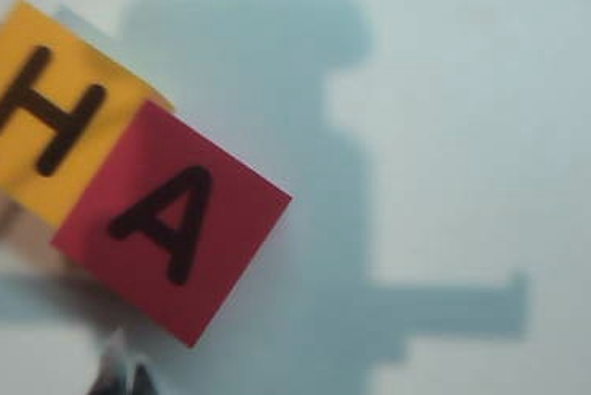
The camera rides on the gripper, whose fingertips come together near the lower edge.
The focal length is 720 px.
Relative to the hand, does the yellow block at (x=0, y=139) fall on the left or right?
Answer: left
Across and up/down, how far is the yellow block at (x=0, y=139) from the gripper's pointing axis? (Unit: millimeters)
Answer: 51 left; 41 down
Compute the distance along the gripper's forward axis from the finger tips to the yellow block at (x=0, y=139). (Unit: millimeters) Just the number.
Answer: 113
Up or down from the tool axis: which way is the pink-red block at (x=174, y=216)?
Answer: down
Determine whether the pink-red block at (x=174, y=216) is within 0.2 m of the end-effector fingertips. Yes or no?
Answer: yes
